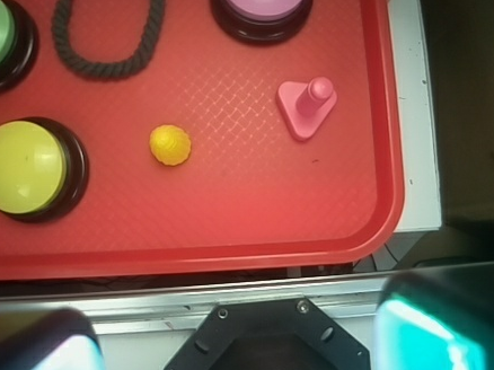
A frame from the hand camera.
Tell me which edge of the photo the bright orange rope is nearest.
The rope is dark grey rather than bright orange, and it is nearest the top edge.
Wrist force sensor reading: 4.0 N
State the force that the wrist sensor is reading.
The wrist force sensor is reading 4.0 N.
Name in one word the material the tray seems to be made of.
Plastic
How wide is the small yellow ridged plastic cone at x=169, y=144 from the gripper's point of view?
About 1.2 in.
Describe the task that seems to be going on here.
The gripper seems to be positioned over a tray of small objects and round buttons, perhaps to pick up or press one of them.
